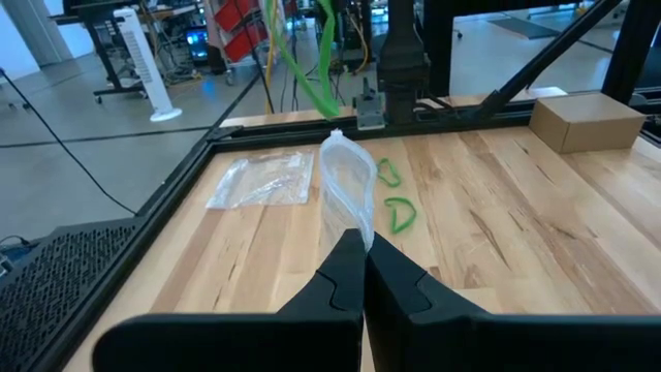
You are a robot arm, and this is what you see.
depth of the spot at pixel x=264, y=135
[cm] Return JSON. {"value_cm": 65.7}
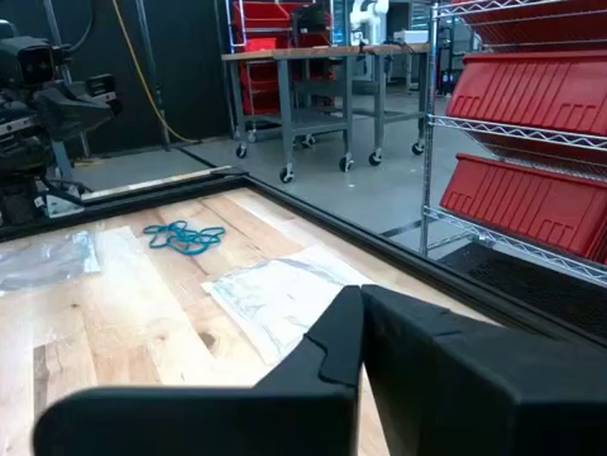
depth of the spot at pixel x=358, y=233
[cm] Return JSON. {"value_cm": 53.3}
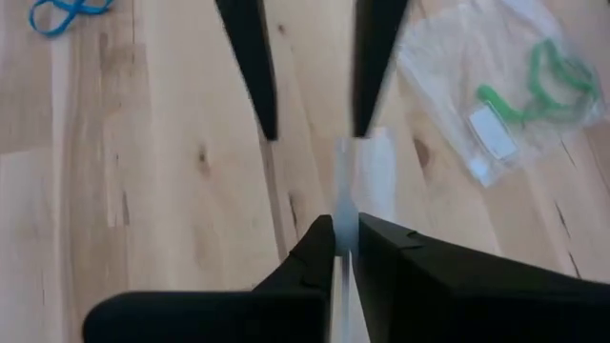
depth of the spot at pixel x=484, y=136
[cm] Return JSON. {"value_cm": 26.6}
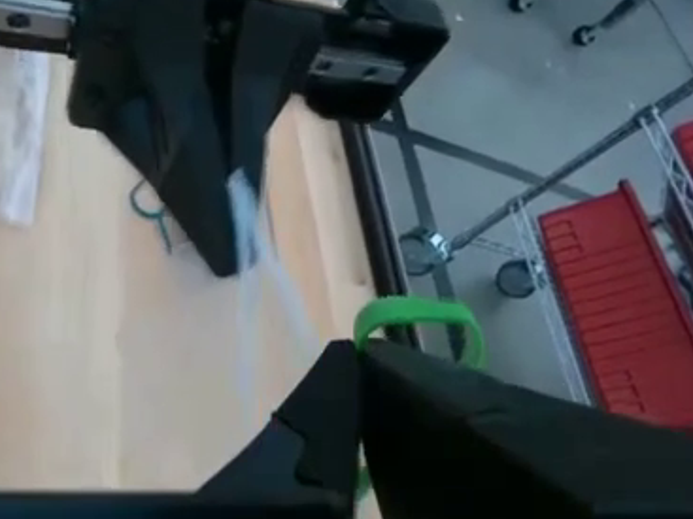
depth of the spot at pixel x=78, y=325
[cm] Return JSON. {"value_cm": 36.6}
